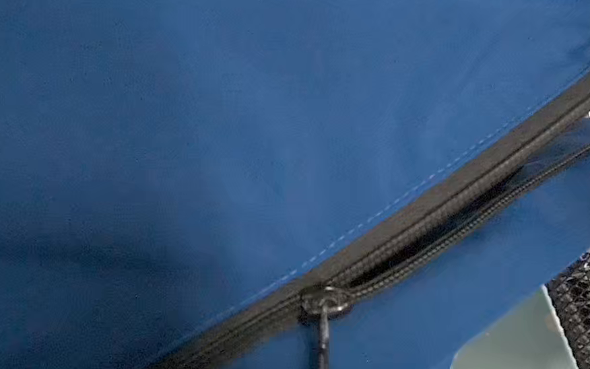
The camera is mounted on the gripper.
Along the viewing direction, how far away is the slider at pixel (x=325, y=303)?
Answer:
The depth is 0.105 meters.
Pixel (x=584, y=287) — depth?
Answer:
Close to 0.256 meters.
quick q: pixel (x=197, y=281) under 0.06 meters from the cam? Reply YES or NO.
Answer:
NO.
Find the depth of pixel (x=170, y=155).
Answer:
0.103 meters.
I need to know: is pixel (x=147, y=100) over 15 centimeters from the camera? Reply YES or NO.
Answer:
NO.
